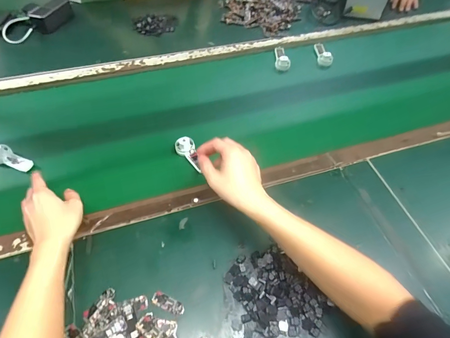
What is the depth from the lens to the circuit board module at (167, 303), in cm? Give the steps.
Opposite edges: (152, 295), (183, 312)
Real span across the view ~ 5.2 cm
Span in the image = sqrt((183 - 152)**2 + (312 - 295)**2) = 35 px
Focal length ~ 280 px
Distance from the camera = focal length * real span / span in the image = 280 * 5.2 / 35 = 41.6 cm
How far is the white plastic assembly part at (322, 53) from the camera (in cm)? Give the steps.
Opposite edges: (321, 43), (327, 67)
Real span across the view ~ 6.9 cm
Span in the image = sqrt((327 - 321)**2 + (67 - 43)**2) = 25 px
Distance from the camera = focal length * real span / span in the image = 280 * 6.9 / 25 = 77.3 cm
